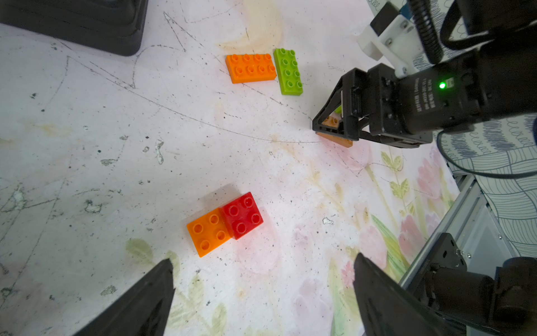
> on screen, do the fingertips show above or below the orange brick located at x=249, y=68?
Below
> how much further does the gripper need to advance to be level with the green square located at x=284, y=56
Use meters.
0.25 meters
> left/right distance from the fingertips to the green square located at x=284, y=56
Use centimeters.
Right 3 centimeters
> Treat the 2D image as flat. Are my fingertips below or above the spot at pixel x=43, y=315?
Above
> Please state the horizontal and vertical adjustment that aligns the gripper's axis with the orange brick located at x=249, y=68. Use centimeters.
Left 2 centimeters and up 8 centimeters
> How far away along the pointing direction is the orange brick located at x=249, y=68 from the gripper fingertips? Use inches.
8 inches
